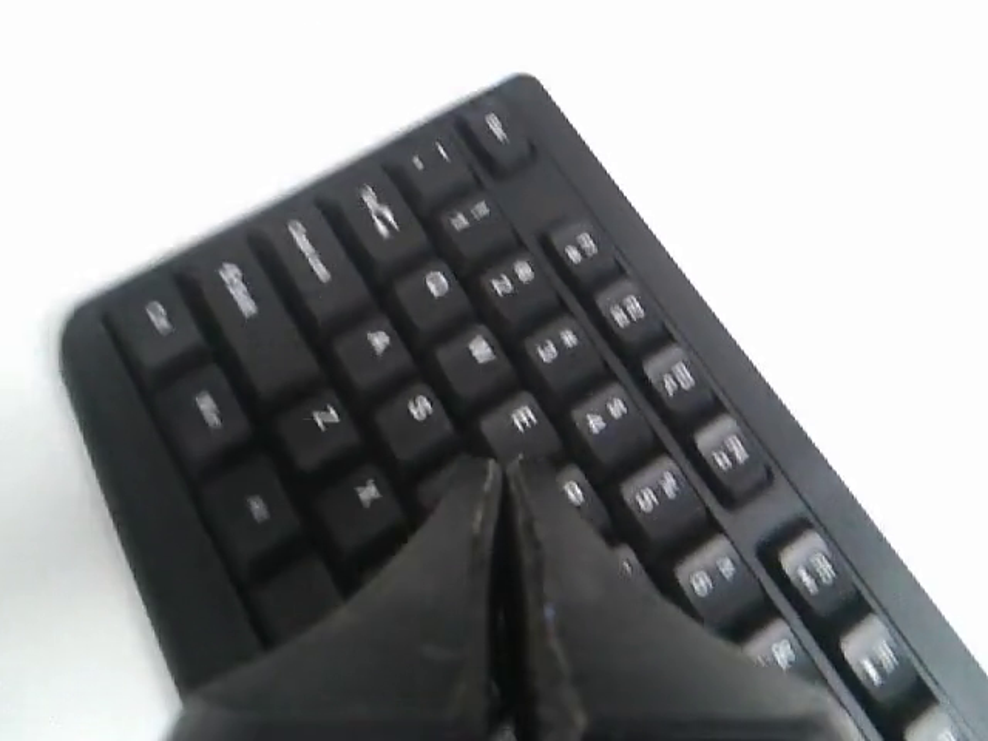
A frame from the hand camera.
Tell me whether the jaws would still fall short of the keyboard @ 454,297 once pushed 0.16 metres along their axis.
no

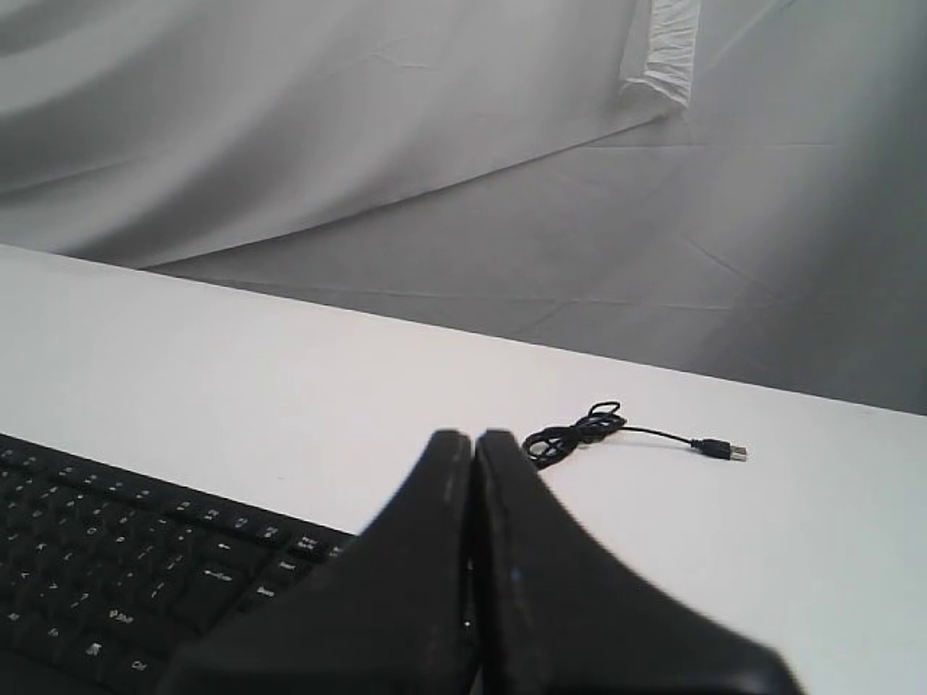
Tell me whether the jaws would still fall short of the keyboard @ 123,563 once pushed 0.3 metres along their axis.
no

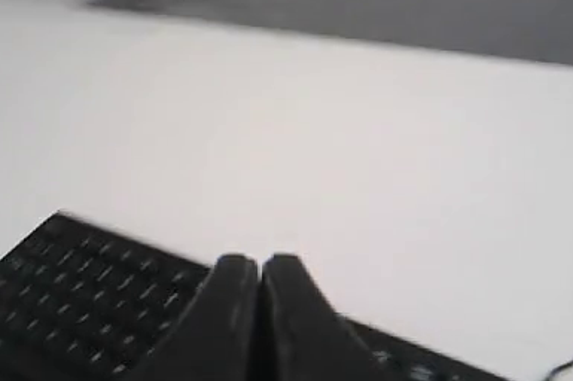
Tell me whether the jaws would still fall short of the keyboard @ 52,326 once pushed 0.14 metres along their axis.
yes

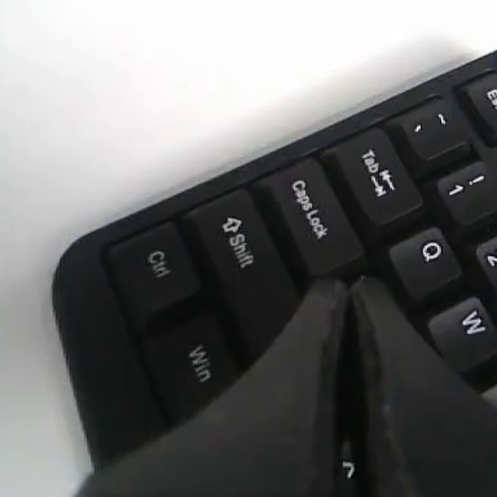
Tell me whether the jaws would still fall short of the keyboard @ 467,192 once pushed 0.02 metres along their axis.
yes

